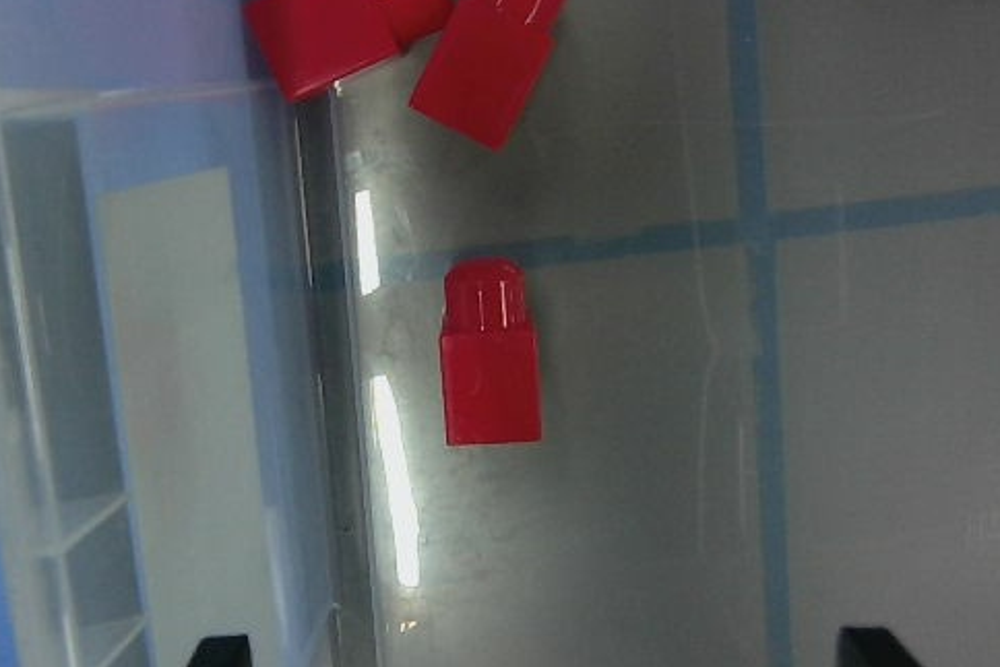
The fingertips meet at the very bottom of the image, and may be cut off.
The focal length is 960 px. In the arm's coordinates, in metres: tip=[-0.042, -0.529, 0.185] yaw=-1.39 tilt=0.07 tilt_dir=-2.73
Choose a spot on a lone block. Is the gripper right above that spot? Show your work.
Lone block: at (490, 354)
Spot straight below the gripper: (498, 408)
Error right in the image ≈ -0.002 m
Error up in the image ≈ 0.018 m
Image right, in the arm's axes = (cos(yaw), sin(yaw)) = (cos(-1.39), sin(-1.39)) = (0.180, -0.984)
Image up, in the arm's axes = (-sin(yaw), cos(yaw)) = (0.984, 0.180)
Move = error right · image right + error up · image up = -0.002 · (0.180, -0.984) + 0.018 · (0.984, 0.180) = (0.017, 0.005) m
Goal = tip + move = (-0.042, -0.529) + (0.017, 0.005) = (-0.025, -0.524) m
Length of the move = √(0.017² + 0.005²) = 0.018 m
Lined up (within 0.02 m)? 0.018 < 0.02, so yes
